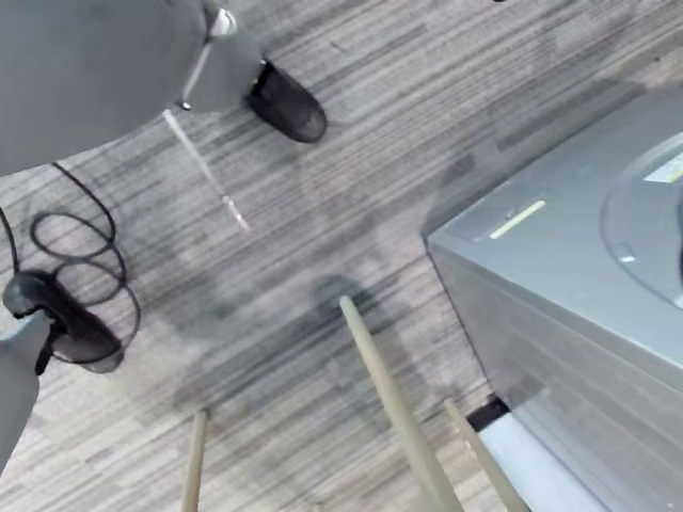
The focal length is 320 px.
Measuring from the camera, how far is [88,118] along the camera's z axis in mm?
149

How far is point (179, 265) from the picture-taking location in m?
0.606

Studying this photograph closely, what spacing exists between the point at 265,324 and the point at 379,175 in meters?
0.383

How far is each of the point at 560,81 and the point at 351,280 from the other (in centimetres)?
58.2

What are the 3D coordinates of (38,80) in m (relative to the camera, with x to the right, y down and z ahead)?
(-0.117, -0.069, 0.120)

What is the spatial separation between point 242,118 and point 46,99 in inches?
18.65

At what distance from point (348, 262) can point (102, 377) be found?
53.1cm

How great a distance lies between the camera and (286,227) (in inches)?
24.66

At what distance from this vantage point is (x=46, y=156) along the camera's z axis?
0.148m

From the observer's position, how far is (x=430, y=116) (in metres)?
0.619

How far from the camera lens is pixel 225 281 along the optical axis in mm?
632

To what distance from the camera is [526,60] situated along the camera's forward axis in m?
0.624

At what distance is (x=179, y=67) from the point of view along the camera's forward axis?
0.187 m

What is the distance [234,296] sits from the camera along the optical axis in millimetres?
643

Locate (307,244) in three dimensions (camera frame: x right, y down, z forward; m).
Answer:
(-0.085, -0.041, 0.643)

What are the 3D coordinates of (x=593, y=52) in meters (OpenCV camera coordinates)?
(0.492, -0.429, 0.649)

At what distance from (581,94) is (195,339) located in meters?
0.936

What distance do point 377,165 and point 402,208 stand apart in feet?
0.329
